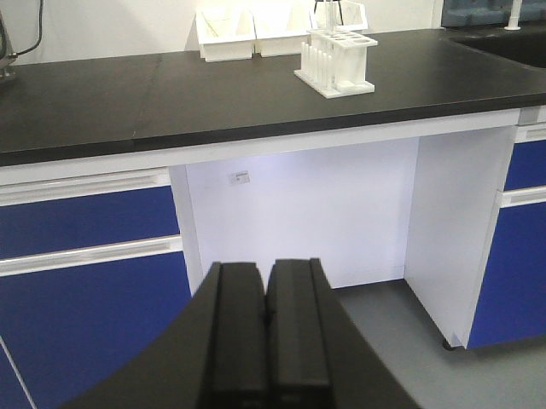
**Question:** How far off is the rack seen at (337, 59) from whoever took this picture? Round it. Don't use digits.
**Answer:** Eighty-two centimetres

**Question:** quick q: the point at (358, 255) under 70 centimetres from the cam?
**Answer:** Nope

**Question:** So how far is the point at (339, 118) from the rack seen at (337, 59)? Round it. Don't use digits.
**Answer:** Sixteen centimetres

**Question:** Compare the depth of the point at (53, 225) and the point at (236, 331); which is closer to the camera?
**Answer:** The point at (236, 331)

